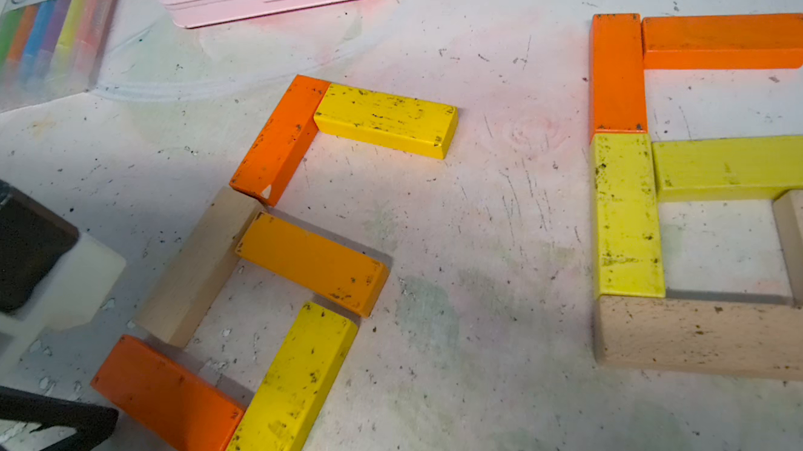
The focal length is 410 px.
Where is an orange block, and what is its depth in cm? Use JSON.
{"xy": [159, 393], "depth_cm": 21.4}
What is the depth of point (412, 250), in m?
0.238
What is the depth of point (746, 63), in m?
0.247
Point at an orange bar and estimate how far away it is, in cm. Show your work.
Position in the image: (769, 40)
Edge pixels: (728, 15), (729, 69)
Size in the image = √((729 - 728)² + (69 - 15)²) = 54 px
Physical size ≈ 3.1 cm
Depth = focal length · physical size / size in the image = 410 · 3.1 / 54 = 23.5 cm
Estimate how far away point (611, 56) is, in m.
0.251
